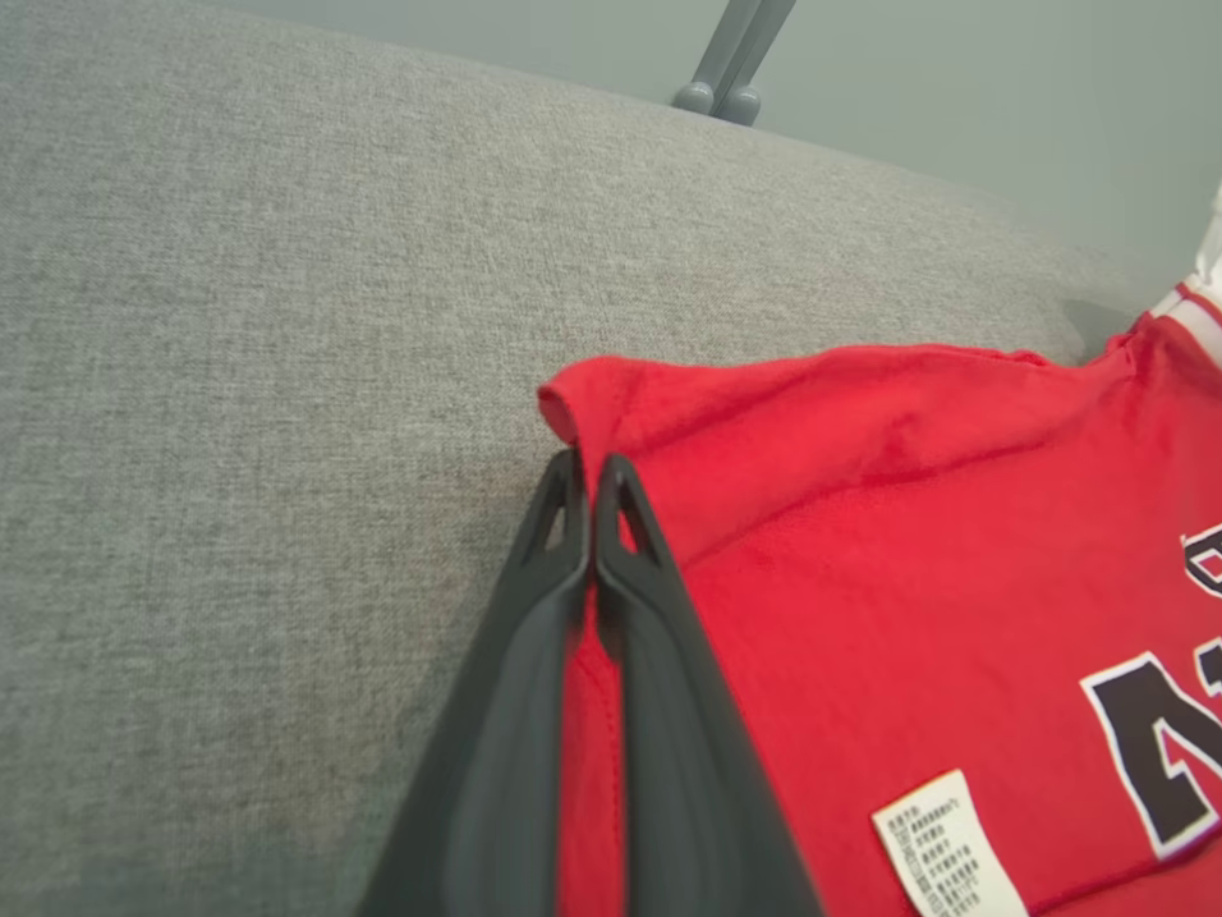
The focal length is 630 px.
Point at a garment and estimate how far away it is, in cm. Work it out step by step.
Pixel: (972, 526)
Edges: (986, 350), (1140, 876)
Apparent span = √((1140 - 986)² + (876 - 350)²) = 548 px
Real span ≈ 13.7 cm
Distance = focal length × real span / apparent span = 630 × 13.7 / 548 = 15.8 cm
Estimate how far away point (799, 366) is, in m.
0.147
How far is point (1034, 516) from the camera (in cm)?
18.0
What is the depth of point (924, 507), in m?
0.167
